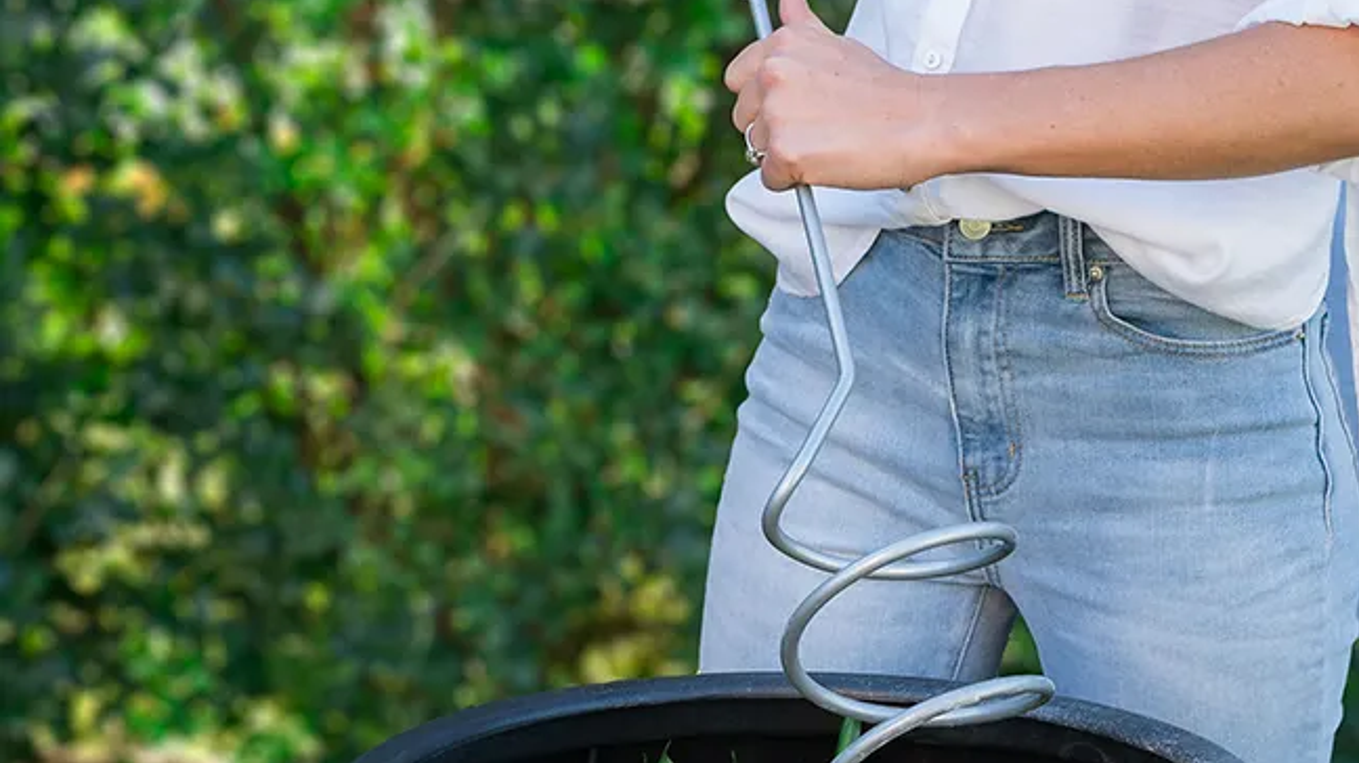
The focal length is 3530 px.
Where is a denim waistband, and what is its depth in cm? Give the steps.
Pixel: (1022, 244)
Endpoints: (898, 229), (1116, 256)
Size in pixels = sqrt((1116 - 898)^2 + (256 - 229)^2) = 220 px
Actual size: about 13.0 cm
Depth = focal length * actual size / size in pixels = 3530 * 13.0 / 220 = 208.6 cm
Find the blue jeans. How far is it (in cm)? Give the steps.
Pixel: (1091, 491)
Endpoints: (751, 378), (1355, 598)
Size in pixels = sqrt((1355 - 751)^2 + (598 - 378)^2) = 643 px
Actual size: about 38.4 cm
Depth = focal length * actual size / size in pixels = 3530 * 38.4 / 643 = 210.8 cm
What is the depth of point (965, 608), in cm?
222.3
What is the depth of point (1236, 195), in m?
2.050
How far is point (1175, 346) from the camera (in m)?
2.078
